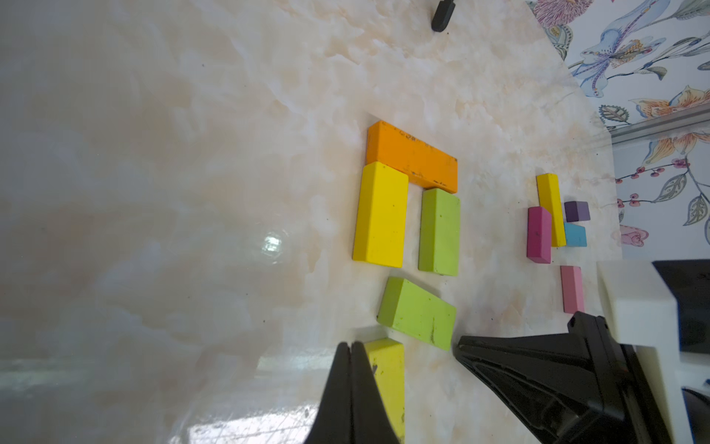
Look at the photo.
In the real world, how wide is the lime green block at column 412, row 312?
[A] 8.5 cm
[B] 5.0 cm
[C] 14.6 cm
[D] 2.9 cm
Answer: D
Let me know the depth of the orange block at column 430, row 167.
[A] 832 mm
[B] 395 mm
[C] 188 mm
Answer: C
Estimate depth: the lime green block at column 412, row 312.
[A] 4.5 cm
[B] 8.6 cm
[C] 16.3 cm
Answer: C
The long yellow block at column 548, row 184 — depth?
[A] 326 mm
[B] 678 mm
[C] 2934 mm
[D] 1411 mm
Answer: A
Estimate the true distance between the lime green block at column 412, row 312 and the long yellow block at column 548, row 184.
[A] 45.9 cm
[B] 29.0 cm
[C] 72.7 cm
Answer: B
